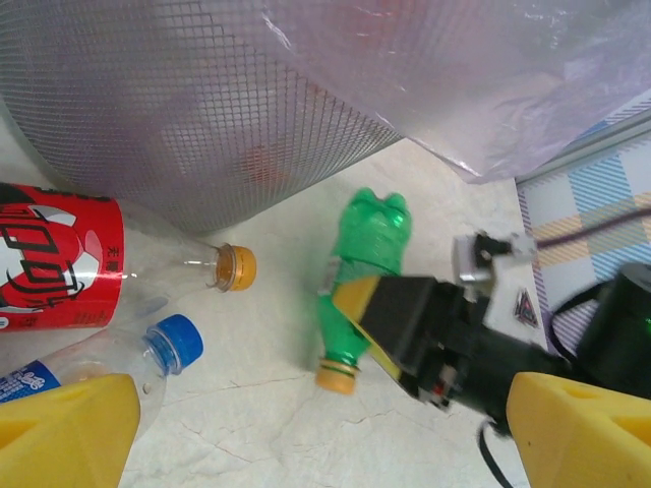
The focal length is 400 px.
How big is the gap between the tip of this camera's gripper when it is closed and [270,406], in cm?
22.2

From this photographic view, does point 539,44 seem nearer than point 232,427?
Yes

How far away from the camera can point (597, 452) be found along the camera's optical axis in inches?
2.56

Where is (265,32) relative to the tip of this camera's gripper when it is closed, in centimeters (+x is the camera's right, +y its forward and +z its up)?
(-1.6, 2.0, 9.6)

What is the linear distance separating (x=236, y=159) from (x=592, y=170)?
814 mm

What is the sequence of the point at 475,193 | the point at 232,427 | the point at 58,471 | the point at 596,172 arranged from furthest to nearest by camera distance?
the point at 596,172 → the point at 475,193 → the point at 232,427 → the point at 58,471

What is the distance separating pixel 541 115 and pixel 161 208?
200 millimetres

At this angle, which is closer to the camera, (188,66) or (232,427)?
(188,66)

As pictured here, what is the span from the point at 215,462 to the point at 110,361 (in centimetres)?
10.8

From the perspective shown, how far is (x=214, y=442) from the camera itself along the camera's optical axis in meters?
0.260

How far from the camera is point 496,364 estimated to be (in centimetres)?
24.6

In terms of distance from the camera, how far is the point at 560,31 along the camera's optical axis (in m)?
0.102

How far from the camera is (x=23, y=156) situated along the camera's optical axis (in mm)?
237

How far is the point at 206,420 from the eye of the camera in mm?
262

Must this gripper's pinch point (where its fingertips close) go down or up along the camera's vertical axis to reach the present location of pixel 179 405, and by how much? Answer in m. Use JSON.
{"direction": "down", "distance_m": 0.067}

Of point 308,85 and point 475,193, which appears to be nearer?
point 308,85

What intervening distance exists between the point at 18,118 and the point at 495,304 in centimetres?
57.8

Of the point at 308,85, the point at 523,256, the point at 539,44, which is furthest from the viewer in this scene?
the point at 523,256

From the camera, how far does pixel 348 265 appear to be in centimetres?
30.9

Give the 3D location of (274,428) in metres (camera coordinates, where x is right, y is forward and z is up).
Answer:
(-0.033, 0.291, -0.134)

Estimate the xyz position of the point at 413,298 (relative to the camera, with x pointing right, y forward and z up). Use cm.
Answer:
(5.9, 25.1, -3.3)

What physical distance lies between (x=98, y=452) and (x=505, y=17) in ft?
0.439

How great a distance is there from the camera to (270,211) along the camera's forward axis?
351mm

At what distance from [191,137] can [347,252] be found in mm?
172

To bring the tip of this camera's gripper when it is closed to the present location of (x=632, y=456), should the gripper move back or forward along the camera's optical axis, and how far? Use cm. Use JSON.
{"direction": "back", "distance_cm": 3.4}

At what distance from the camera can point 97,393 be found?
3.09 inches

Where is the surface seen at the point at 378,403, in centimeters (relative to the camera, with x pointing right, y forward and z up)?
(5.5, 36.8, -14.6)
